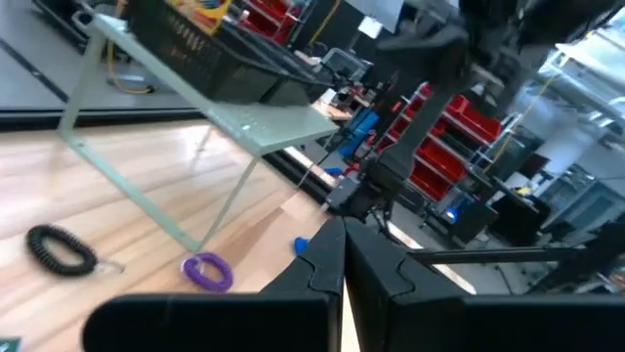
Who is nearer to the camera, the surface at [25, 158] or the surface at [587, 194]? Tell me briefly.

That would be the surface at [25, 158].

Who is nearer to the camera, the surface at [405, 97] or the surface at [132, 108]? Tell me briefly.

That would be the surface at [132, 108].

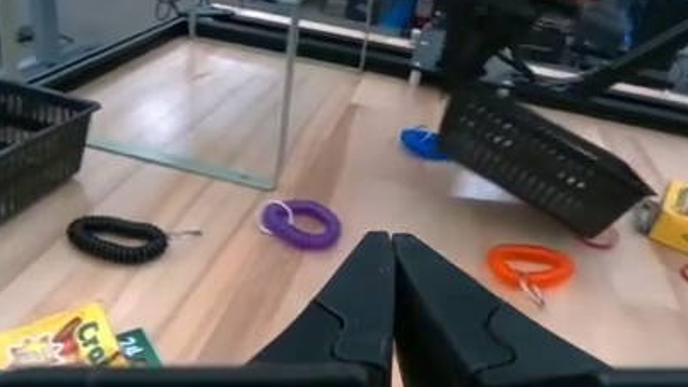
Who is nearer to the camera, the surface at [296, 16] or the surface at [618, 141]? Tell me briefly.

That would be the surface at [296, 16].

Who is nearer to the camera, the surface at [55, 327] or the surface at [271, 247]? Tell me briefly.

That would be the surface at [55, 327].

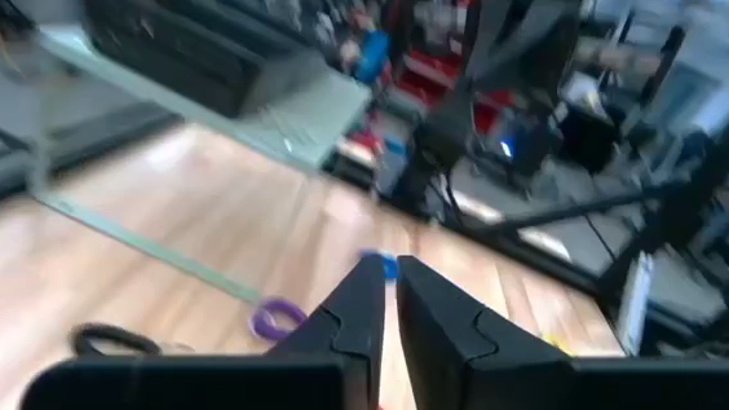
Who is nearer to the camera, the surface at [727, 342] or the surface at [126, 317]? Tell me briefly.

That would be the surface at [126, 317].

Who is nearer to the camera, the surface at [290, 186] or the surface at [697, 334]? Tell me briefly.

That would be the surface at [290, 186].

